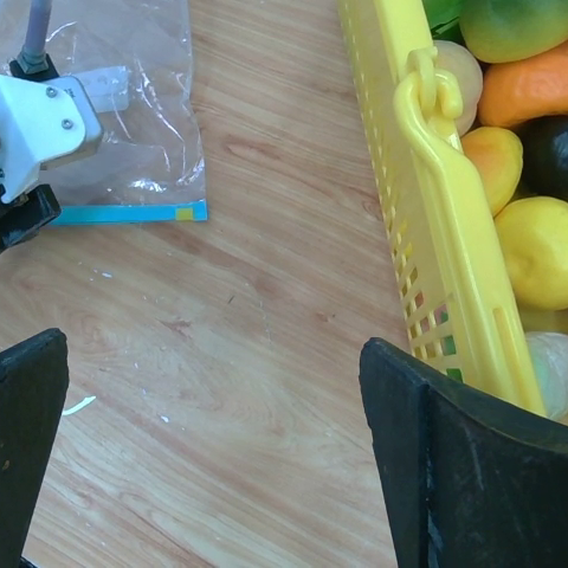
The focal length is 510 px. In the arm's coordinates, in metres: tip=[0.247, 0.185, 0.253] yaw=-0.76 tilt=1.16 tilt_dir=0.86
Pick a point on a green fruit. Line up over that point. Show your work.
Green fruit: pixel (511, 28)
Spot straight below the gripper: (266, 395)
Offset right in the picture ≈ 0.167 m
Offset up in the picture ≈ 0.219 m
Picture right, in the arm's axes = (cos(yaw), sin(yaw)) = (cos(-0.76), sin(-0.76)) = (0.725, -0.689)
Picture up, in the arm's axes = (-sin(yaw), cos(yaw)) = (0.689, 0.725)
Move = offset right × picture right + offset up × picture up = 0.167 × (0.725, -0.689) + 0.219 × (0.689, 0.725) = (0.272, 0.044) m
Goal = tip + move = (0.247, 0.185) + (0.272, 0.044) = (0.519, 0.229) m
Length of the move = √(0.272² + 0.044²) = 0.276 m
Already lined up (within 0.02 m)? 0.276 ≥ 0.02, so no
